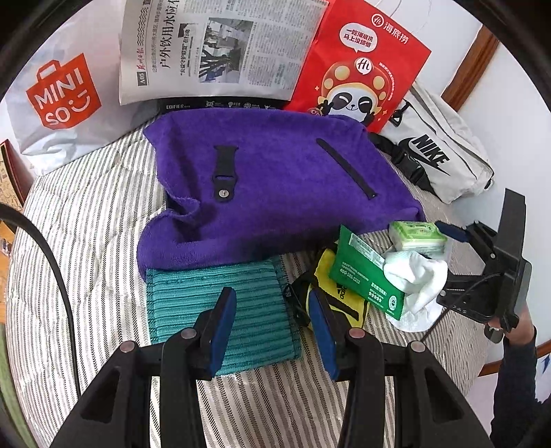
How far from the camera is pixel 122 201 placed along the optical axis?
18.9 centimetres

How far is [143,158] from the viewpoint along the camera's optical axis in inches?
8.76

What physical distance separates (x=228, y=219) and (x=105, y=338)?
0.167 metres

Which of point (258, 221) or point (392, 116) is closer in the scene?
point (258, 221)

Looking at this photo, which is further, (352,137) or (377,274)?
(352,137)

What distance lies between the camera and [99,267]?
152 millimetres

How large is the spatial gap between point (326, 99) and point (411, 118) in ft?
0.679

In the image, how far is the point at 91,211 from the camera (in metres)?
0.171

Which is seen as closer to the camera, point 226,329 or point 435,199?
point 226,329

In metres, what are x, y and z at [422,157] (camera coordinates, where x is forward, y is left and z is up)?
(0.358, -0.333, 0.183)

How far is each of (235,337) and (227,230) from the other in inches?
3.92

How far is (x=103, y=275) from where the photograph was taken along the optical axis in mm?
150

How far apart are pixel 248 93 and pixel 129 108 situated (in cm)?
17.8

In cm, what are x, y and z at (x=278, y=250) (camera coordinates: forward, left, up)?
(18.6, -0.5, -0.9)

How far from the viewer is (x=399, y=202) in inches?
11.18

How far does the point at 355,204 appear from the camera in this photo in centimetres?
27.0

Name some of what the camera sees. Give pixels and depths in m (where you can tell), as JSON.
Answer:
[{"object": "folded teal cloth", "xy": [193, 293], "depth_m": 0.152}, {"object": "striped bedding", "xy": [86, 224]}, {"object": "purple towel", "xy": [276, 179], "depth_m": 0.250}, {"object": "red panda bag", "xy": [362, 65]}, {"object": "white Nike bag", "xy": [444, 152], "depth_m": 0.321}, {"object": "Miniso bag", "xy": [59, 100]}]

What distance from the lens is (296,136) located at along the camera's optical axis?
308mm
